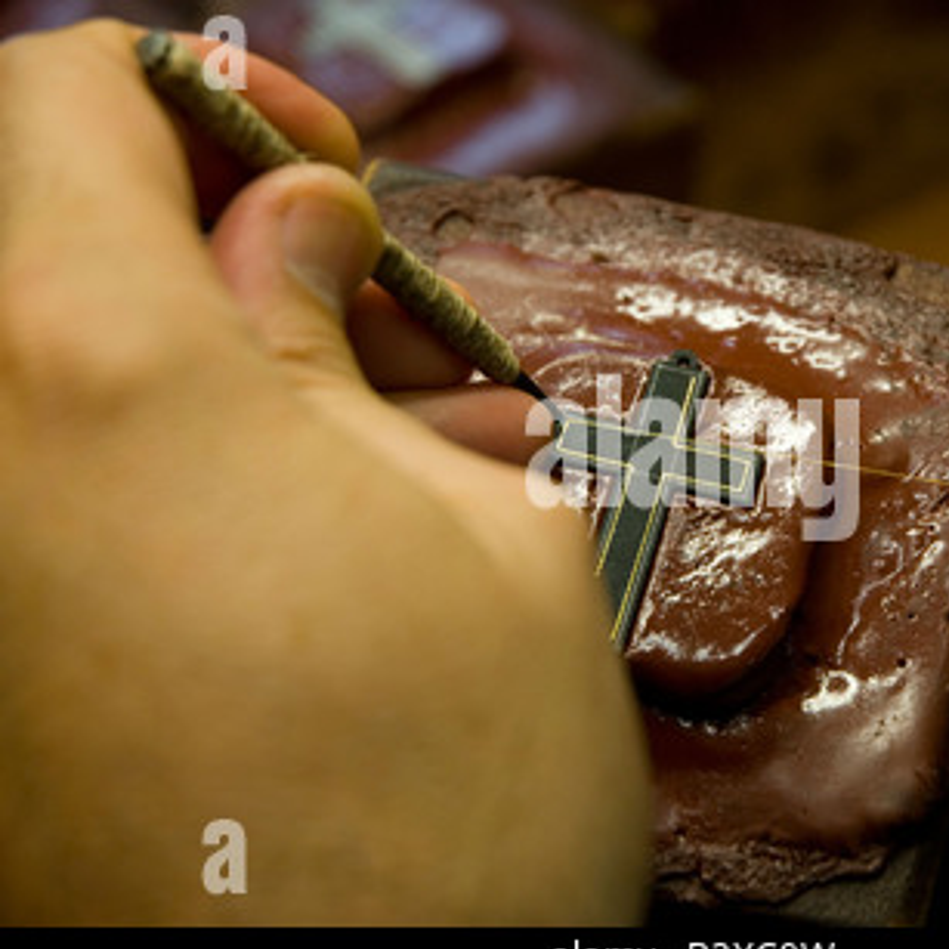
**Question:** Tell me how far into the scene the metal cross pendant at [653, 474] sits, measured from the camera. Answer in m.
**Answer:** 0.309

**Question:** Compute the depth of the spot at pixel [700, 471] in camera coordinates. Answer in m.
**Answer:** 0.309

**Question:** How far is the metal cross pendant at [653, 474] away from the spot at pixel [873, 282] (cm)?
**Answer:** 5.1

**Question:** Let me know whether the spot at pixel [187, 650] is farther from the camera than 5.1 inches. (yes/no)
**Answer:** Yes.

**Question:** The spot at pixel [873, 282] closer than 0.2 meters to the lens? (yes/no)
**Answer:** No.

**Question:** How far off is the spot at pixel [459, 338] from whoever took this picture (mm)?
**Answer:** 291

